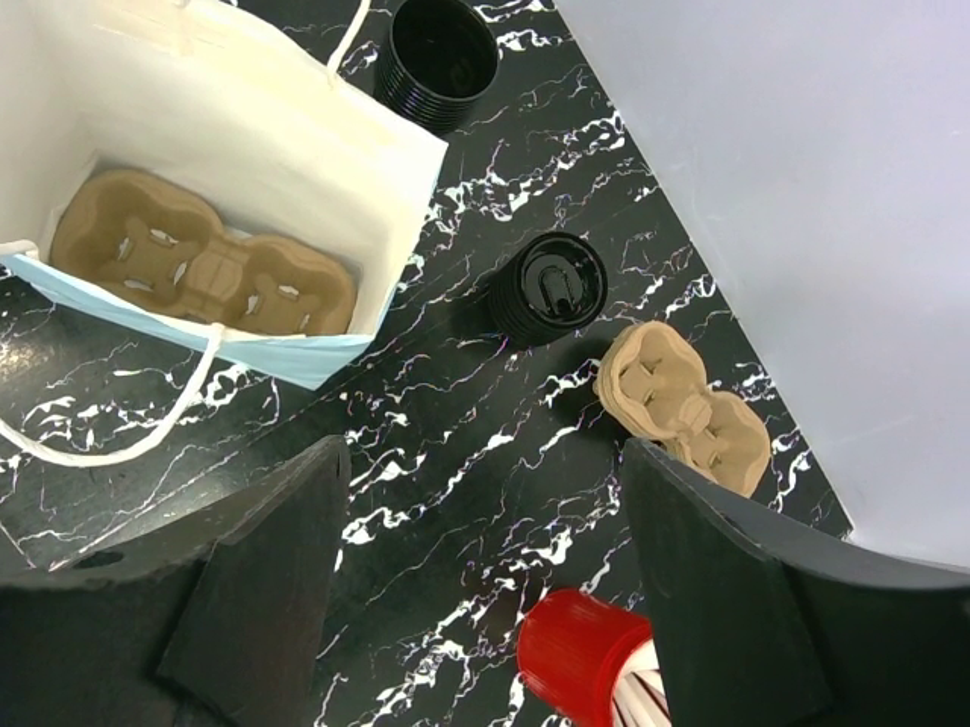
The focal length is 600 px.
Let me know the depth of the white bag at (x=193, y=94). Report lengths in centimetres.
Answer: The camera is 33.7 centimetres from the white bag at (x=193, y=94).
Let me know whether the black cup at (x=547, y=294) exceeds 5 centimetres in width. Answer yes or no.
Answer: Yes
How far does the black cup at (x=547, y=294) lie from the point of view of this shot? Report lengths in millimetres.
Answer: Around 544 millimetres.
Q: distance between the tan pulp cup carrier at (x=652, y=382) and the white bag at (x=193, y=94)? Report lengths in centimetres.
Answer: Just about 48.4 centimetres.
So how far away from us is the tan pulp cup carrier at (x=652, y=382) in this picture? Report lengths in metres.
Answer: 0.632 metres.
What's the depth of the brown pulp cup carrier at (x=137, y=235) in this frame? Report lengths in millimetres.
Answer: 479 millimetres from the camera.
